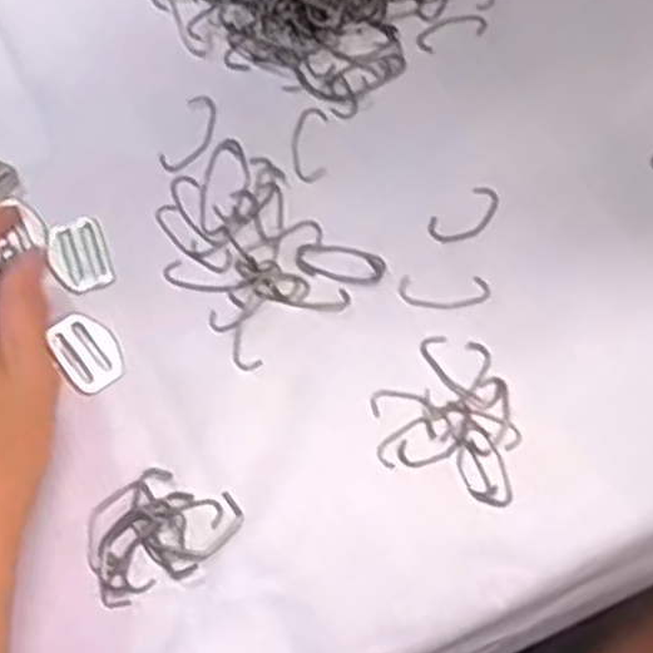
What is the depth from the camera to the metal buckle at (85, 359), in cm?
40.1
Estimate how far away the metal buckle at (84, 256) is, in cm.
41.6
